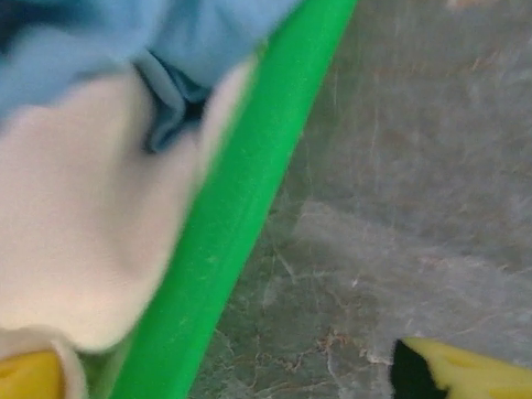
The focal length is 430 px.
[INFO] claw alignment to the light blue t-shirt near column 4, row 34: 47 millimetres to the left, 64 millimetres up.
[INFO] the white t-shirt near column 60, row 233 horizontal side vs hand: Left.
[INFO] Cam view up-or-down from the gripper's centerline for the white t-shirt near column 60, row 233: Up.
[INFO] the light blue t-shirt near column 4, row 34 depth estimate: 91 millimetres.
